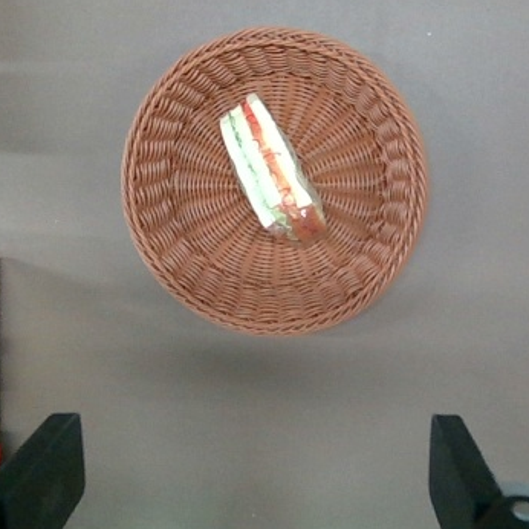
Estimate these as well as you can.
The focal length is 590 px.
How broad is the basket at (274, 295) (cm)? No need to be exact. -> Around 29 cm.
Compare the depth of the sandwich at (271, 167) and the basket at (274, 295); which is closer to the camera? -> The sandwich.
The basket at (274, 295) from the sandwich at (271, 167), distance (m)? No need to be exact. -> Around 0.16 m.
